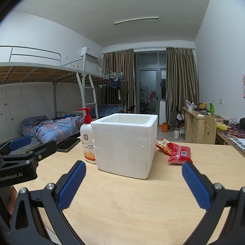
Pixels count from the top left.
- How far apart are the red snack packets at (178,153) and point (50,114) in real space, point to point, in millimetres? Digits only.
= 2721
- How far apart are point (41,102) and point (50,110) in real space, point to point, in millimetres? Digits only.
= 322
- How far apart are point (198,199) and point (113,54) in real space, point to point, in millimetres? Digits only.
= 4579
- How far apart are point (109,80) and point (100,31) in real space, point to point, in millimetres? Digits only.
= 1777
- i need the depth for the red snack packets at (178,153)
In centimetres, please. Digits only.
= 36.6
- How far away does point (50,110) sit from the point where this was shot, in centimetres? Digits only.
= 230.8
